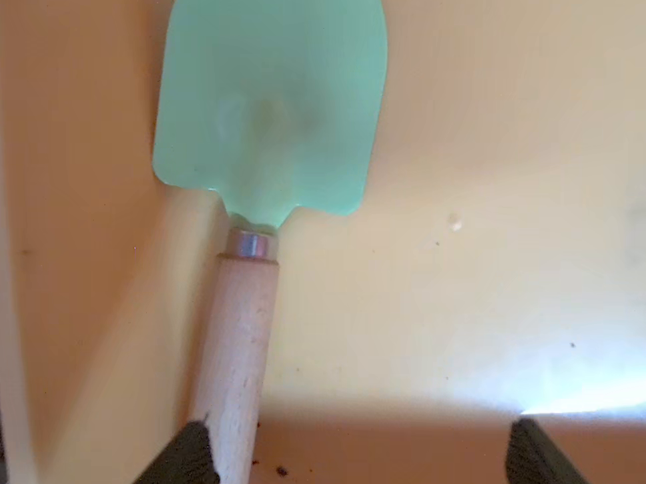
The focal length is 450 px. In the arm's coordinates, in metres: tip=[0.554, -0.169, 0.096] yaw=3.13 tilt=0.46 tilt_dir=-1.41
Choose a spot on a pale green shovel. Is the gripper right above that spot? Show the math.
Pale green shovel: at (273, 77)
Where the gripper would land: (370, 333)
Error right in the picture ≈ -0.029 m
Error up in the picture ≈ 0.083 m
Picture right, in the arm's axes = (cos(yaw), sin(yaw)) = (cos(3.13), sin(3.13)) = (-1.000, 0.012)
Picture up, in the arm's axes = (-sin(yaw), cos(yaw)) = (-0.012, -1.000)
Move = error right · picture right + error up · picture up = -0.029 · (-1.000, 0.012) + 0.083 · (-0.012, -1.000) = (0.028, -0.083) m
New position = tip + move = (0.554, -0.169) + (0.028, -0.083) = (0.582, -0.252) m
Distance to move = √(0.028² + (-0.083)²) = 0.088 m
Lined up (within 0.02 m)? 0.088 ≥ 0.02, so no
